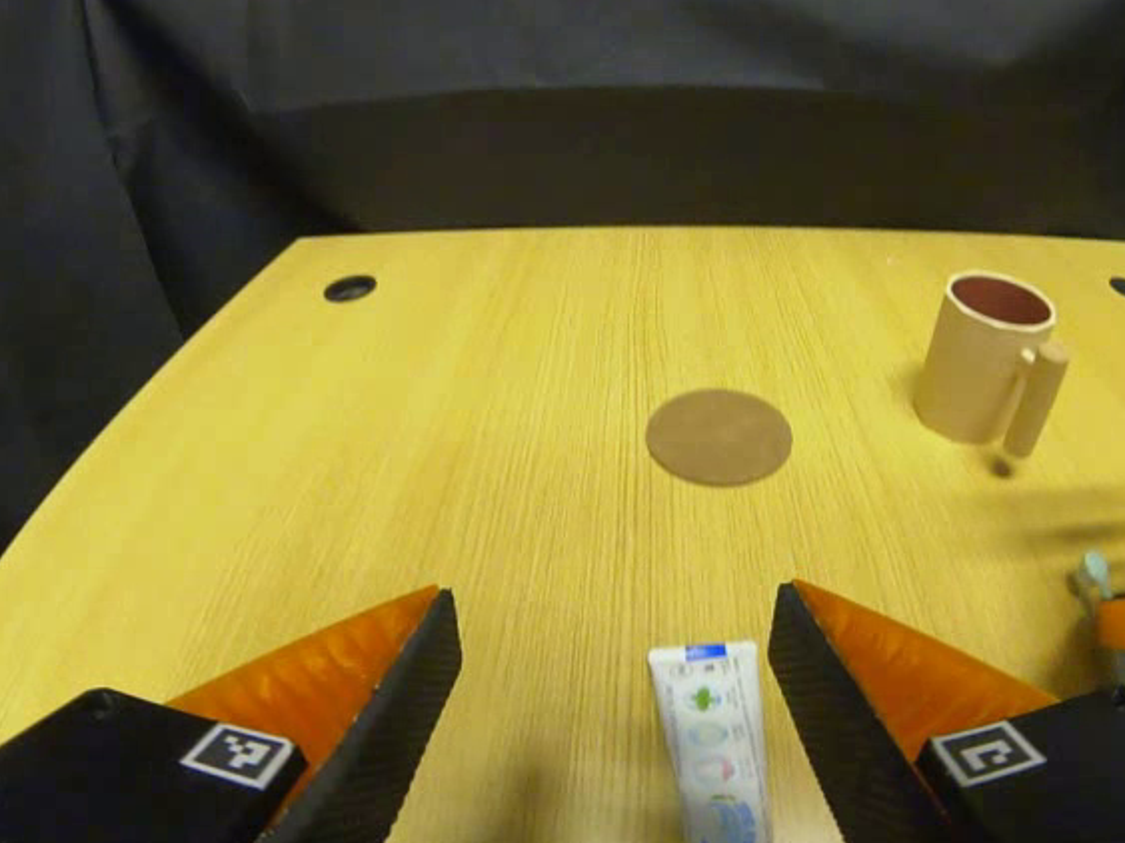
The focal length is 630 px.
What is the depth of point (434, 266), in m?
0.569
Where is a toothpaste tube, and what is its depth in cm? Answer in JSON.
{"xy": [698, 672], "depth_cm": 22.8}
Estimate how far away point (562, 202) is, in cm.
63.8
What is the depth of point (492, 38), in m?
0.547
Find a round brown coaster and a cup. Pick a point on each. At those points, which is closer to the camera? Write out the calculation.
Round brown coaster: at (716, 432), depth ≈ 36.2 cm
Cup: at (992, 376), depth ≈ 31.7 cm
Depths: 31.7 < 36.2
Answer: cup
